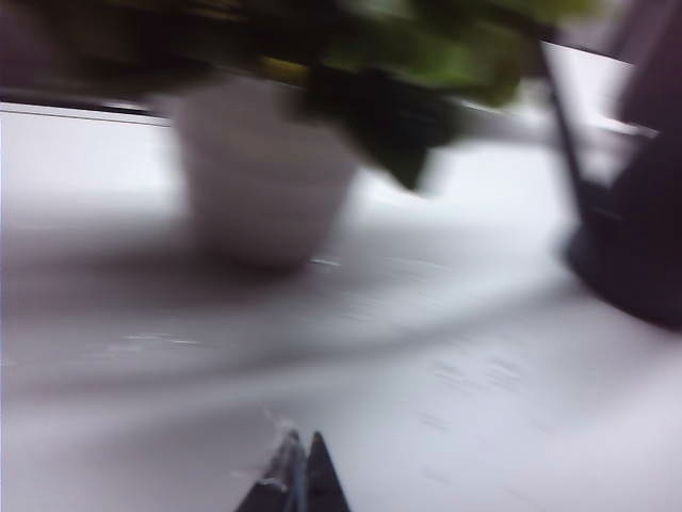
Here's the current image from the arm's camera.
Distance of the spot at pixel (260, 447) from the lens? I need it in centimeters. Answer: 23.0
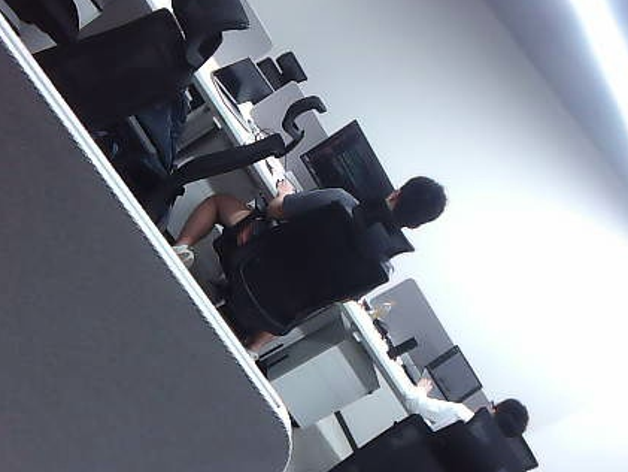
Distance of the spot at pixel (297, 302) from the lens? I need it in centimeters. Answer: 311.9
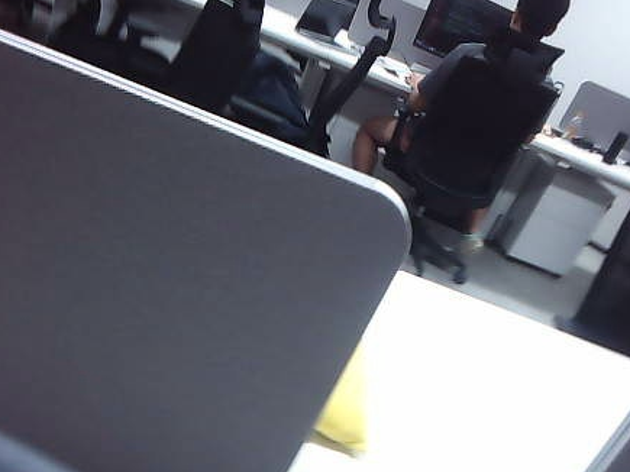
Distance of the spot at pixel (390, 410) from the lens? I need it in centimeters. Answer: 80.1
